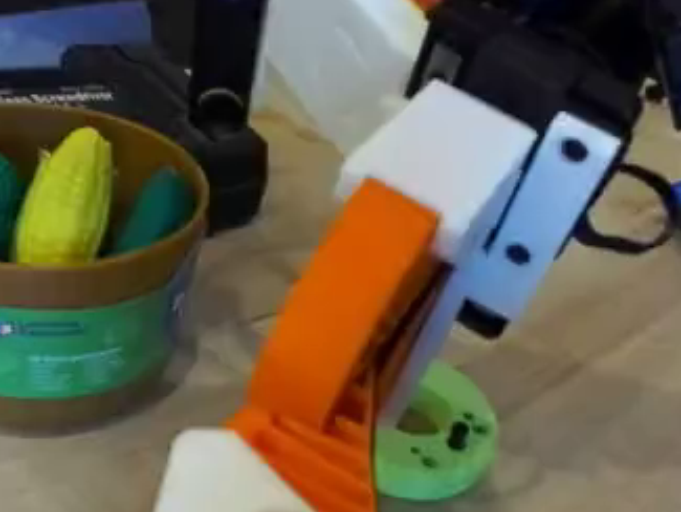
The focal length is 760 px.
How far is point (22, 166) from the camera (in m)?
0.37
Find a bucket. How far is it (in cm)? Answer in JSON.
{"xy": [38, 345], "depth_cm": 29.8}
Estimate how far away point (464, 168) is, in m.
0.18
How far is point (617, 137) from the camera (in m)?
0.20
